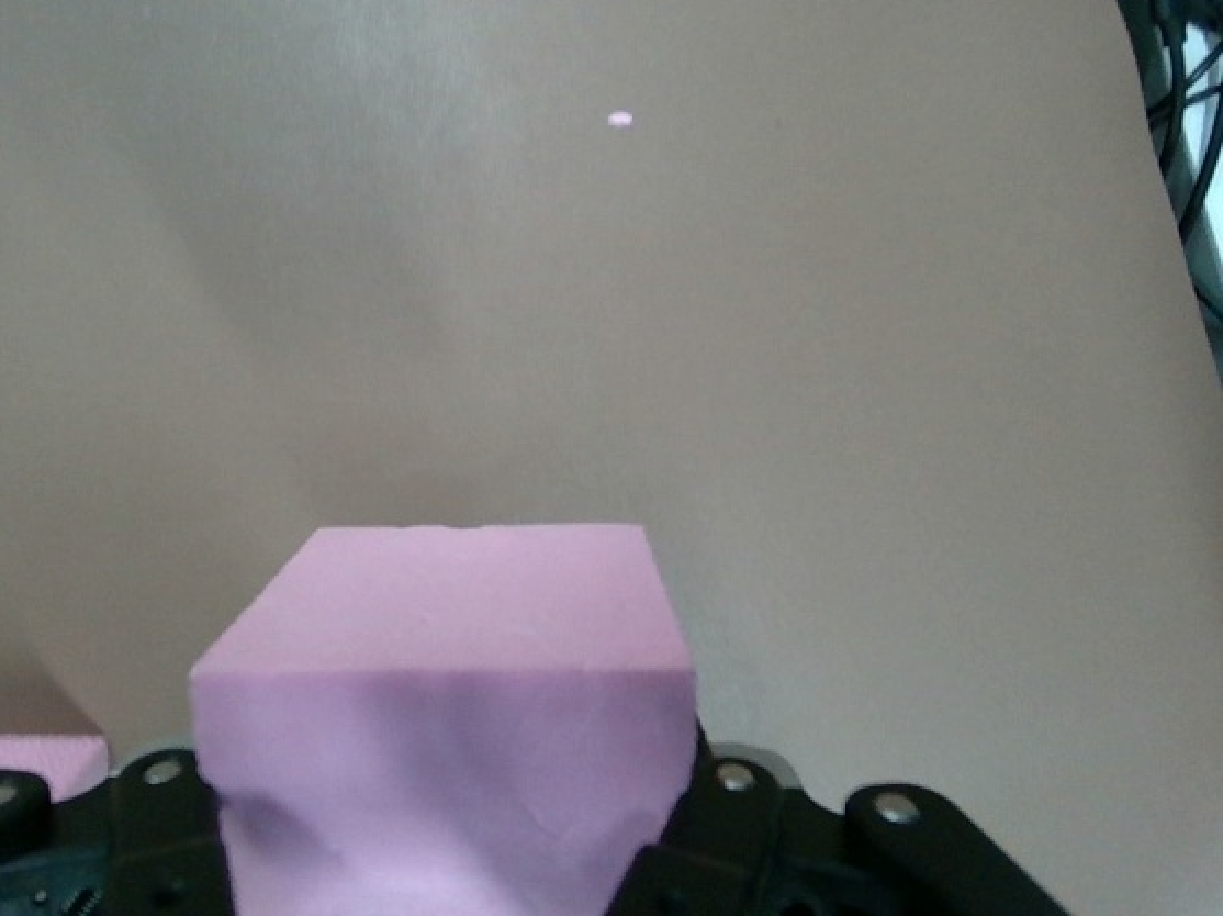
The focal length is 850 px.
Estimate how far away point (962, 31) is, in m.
0.31
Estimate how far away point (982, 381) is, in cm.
32.6
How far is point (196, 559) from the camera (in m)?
0.31
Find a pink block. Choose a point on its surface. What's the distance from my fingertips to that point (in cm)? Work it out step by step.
Where the fingertips would meet: at (473, 720), depth ≈ 16.4 cm
Pink block: at (444, 719), depth ≈ 11.0 cm
Forward = object depth - fingertip depth = 11.0 - 16.4 = -5.4 cm
Right of the fingertips ≈ 0.0 cm
Down from the fingertips ≈ -2.0 cm
Distance = √(forward² + right² + down²) = √((-5.4)² + 0.0² + (-2.0)²) = 5.8 cm
